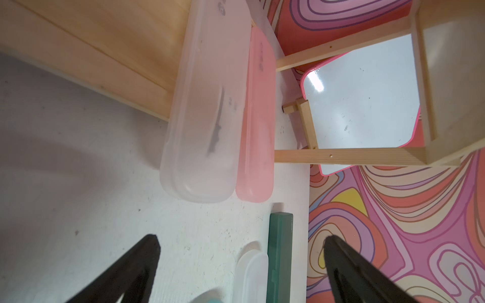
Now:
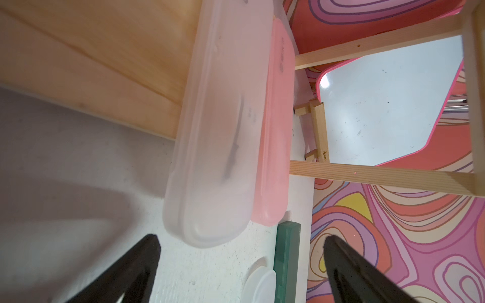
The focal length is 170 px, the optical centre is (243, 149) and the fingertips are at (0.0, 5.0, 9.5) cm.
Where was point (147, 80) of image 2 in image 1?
[147, 73]
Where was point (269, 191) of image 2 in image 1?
[253, 171]
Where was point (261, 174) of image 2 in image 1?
[244, 155]
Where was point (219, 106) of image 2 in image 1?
[202, 93]
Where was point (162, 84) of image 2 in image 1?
[158, 77]
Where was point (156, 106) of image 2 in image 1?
[155, 92]
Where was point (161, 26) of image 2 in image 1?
[157, 35]
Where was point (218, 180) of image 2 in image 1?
[204, 152]
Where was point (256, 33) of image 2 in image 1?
[234, 38]
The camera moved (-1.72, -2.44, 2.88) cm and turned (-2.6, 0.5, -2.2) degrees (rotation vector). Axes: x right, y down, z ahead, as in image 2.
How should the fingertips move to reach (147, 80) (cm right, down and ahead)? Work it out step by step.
Match in image 1: (147, 73)
Lens distortion: small, but non-square pixels can throw off triangulation
Depth ≈ 8.6 cm
Right of the camera ≈ -4.9 cm
Down from the camera ≈ -3.3 cm
From the fingertips = (right, down, depth) - fingertips = (-4.9, -3.3, 8.6) - (0.0, 5.0, 9.5) = (-4.9, -8.3, -0.9) cm
If I closed now, would that point be between the fingertips? no
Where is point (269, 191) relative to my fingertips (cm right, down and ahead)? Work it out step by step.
Match in image 1: (253, 171)
Lens distortion: small
With the camera's turn undone = (253, 171) rotated by (2.6, -0.5, 2.2) degrees = (251, 164)
Shift in y = 164 - 191 = -27 px
Pixels from centre = 164 - 149 = 15 px
Depth = (focal length · move down - pixels from centre · move ahead) / shift = (170 · (-2.44) - 15 · 2.88) / (-27) = (-414.8 - 43.2) / (-27) = -458 / (-27) = 17.0 cm
Right of the camera ≈ 2.6 cm
Down from the camera ≈ 4.0 cm
From the fingertips = (right, down, depth) - fingertips = (2.6, 4.0, 17.0) - (0.0, 5.0, 9.5) = (2.6, -1.0, 7.5) cm
If I closed now, would that point be between the fingertips? no
